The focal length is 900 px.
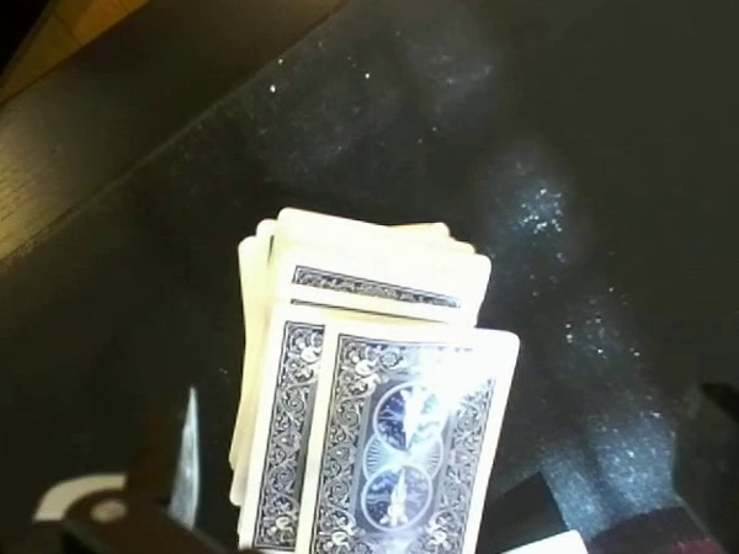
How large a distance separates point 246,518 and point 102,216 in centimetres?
10.9

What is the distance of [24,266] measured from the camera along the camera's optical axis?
0.904 feet

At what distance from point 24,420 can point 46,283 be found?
4.8 centimetres

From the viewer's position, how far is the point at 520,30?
0.281 meters

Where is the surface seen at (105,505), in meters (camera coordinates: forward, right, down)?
(0.110, -0.033, 0.029)

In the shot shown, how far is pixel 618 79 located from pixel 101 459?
0.673 ft

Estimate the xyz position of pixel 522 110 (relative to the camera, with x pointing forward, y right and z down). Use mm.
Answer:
(286, 46, -51)

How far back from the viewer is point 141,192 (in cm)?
27.5

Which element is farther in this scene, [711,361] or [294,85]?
[711,361]

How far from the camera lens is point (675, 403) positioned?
1.039 ft

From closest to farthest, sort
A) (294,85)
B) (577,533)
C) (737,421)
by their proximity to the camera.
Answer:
1. (737,421)
2. (294,85)
3. (577,533)

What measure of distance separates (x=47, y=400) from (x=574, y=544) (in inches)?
7.45

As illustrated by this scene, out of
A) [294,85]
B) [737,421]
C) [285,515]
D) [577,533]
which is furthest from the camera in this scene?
[577,533]

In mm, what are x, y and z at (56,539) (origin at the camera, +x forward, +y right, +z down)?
(110, -40, 33)

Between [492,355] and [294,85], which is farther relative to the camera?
[492,355]

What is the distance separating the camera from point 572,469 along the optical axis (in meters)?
0.317

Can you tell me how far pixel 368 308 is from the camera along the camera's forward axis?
0.287 metres

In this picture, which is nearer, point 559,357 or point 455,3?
point 455,3

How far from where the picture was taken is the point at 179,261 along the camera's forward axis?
0.282m

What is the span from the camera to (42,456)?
29.0cm

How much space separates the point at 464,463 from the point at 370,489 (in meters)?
0.033

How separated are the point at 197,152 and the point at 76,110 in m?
0.314

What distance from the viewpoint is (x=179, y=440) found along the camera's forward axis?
131mm
